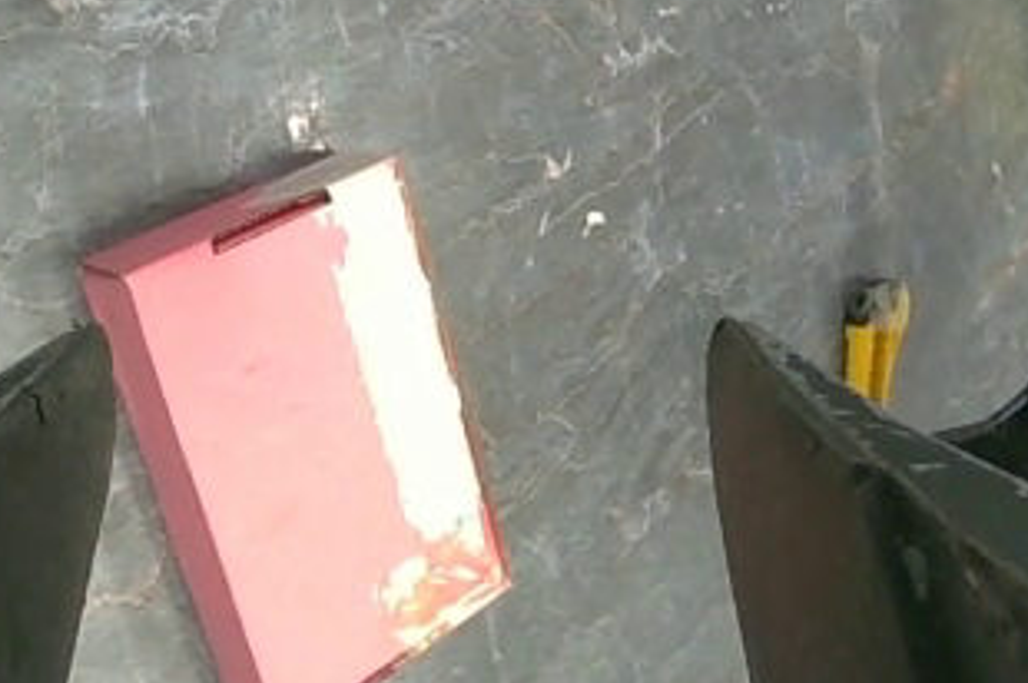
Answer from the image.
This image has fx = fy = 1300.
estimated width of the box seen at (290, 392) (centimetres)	8
